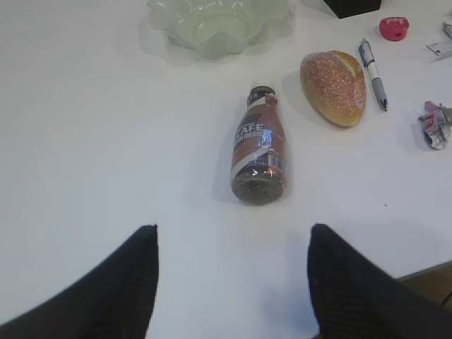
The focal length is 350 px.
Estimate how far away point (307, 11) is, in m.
0.593
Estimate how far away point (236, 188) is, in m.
0.352
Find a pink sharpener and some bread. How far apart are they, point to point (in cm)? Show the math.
Pink sharpener: at (393, 27), depth ≈ 51.9 cm
Bread: at (333, 80), depth ≈ 40.1 cm
Offset across the image ≈ 16.1 cm
Depth offset = 51.9 - 40.1 = 11.8 cm
Total distance = √(offset across the image² + depth offset²) = √(16.1² + 11.8²) = 20.0 cm
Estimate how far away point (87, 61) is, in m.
0.556
